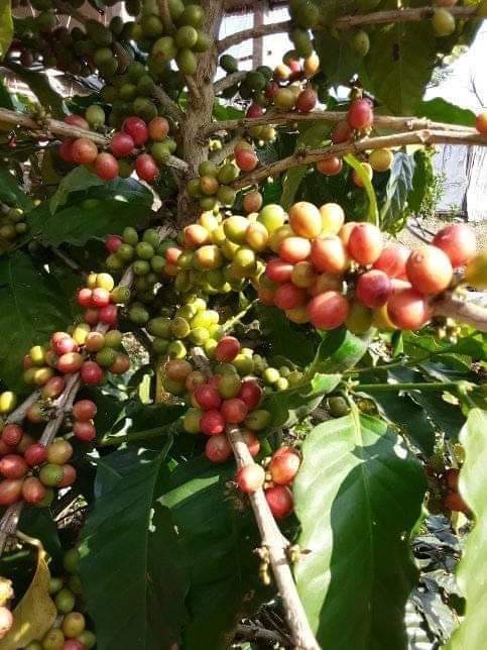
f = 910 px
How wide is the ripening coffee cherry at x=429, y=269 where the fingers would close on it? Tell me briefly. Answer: Best guess: 1.5cm.
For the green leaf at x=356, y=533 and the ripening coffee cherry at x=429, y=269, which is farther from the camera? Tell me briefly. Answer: The green leaf, I'd say.
